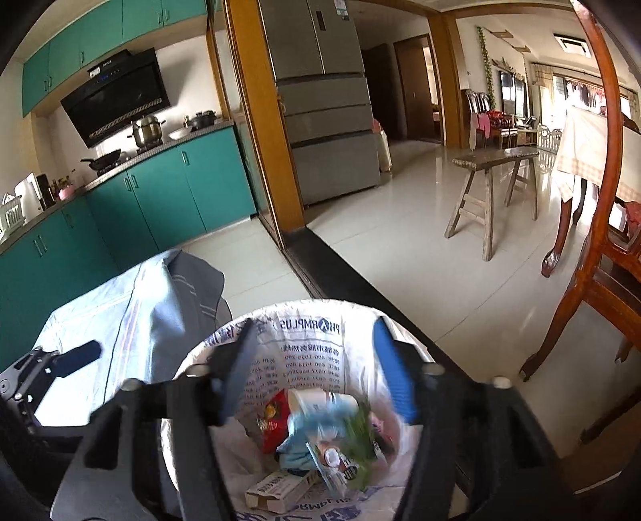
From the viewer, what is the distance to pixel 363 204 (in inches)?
69.47

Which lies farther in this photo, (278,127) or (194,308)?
(278,127)

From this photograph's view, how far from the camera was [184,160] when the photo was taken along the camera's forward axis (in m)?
1.468

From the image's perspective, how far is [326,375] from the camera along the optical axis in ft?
1.108

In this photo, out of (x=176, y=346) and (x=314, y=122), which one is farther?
(x=314, y=122)

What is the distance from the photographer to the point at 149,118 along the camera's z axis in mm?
1357

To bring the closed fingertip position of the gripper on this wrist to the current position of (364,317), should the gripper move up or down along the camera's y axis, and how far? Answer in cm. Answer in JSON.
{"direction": "down", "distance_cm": 2.8}

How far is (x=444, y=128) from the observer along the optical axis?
125.76 inches

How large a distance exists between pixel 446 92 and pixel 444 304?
3.751 m

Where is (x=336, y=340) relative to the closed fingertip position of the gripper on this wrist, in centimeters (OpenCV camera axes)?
(2.3, 6.7, 17.9)

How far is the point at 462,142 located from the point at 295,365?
4134 millimetres

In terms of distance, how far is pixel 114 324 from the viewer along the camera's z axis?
1.009 ft

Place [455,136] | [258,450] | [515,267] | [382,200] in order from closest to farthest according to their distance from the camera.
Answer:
1. [258,450]
2. [515,267]
3. [382,200]
4. [455,136]

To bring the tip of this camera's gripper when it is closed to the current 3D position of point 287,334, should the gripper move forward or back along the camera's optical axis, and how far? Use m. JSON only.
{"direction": "forward", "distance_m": 0.188}

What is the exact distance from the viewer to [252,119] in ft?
3.341

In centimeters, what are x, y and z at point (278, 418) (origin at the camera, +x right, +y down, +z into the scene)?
(-5.3, 21.3, 27.9)

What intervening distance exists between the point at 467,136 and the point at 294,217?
11.290 ft

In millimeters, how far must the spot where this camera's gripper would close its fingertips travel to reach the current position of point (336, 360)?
220

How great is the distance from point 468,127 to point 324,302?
13.756 feet

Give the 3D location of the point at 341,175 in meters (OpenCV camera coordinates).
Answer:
(0.190, -0.661, 1.850)

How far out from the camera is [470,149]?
303.5 centimetres

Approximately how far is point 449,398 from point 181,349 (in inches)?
12.55

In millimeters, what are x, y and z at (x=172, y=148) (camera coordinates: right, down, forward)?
(-1021, -786, 1389)

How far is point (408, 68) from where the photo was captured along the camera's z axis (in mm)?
3300

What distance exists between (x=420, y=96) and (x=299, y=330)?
505.5 centimetres

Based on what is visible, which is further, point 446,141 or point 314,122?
point 446,141

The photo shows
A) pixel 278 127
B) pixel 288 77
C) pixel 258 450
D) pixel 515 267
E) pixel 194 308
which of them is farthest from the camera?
pixel 288 77
